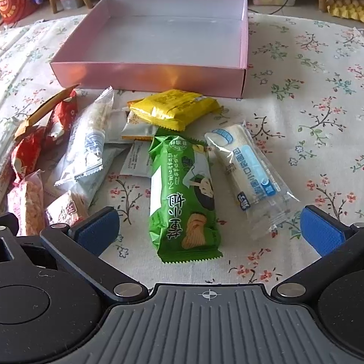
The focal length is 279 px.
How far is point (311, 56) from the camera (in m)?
0.367
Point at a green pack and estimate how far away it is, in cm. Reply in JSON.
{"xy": [186, 197], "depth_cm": 19.4}
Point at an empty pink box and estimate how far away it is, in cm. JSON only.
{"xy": [150, 76], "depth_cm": 30.0}
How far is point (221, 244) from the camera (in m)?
0.216
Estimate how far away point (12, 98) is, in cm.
32.2
